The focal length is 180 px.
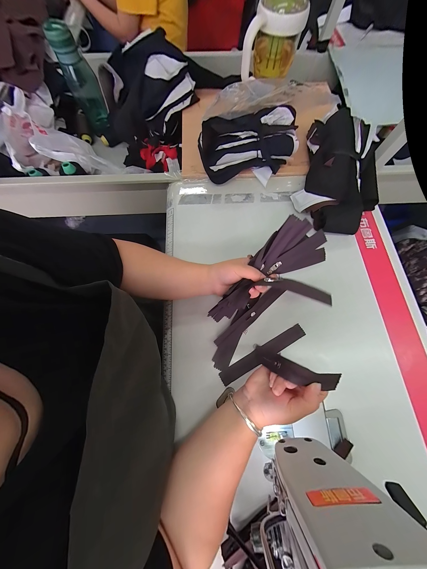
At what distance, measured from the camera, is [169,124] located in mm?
568

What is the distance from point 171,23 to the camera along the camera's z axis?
2.714ft

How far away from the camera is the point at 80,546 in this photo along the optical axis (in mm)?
133

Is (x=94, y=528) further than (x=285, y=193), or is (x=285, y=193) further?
(x=285, y=193)

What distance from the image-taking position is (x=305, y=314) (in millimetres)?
371

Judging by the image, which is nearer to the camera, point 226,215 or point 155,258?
point 155,258

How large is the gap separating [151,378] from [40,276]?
0.184 metres

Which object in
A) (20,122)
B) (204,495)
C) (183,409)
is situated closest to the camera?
(204,495)

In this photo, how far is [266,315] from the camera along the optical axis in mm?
372

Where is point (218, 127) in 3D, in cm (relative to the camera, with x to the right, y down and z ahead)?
(1.2, -35.5, 40.6)

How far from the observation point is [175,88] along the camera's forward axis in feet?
1.697

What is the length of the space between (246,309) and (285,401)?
0.546 feet

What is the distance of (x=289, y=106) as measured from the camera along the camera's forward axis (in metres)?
0.415

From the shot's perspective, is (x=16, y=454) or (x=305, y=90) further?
(x=305, y=90)

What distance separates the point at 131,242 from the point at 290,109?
1.562 ft

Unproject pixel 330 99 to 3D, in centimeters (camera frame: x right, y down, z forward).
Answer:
(26.5, -41.9, 40.8)

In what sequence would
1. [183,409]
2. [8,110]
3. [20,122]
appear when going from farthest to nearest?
[20,122], [8,110], [183,409]

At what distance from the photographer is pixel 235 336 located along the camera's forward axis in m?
0.356

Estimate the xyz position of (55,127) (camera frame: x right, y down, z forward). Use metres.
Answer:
(-0.529, -0.527, 0.601)

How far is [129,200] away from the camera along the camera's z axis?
0.564 meters

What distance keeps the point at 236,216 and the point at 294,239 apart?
187 mm

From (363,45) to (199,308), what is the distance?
128.0 centimetres

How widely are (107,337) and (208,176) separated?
1.480ft
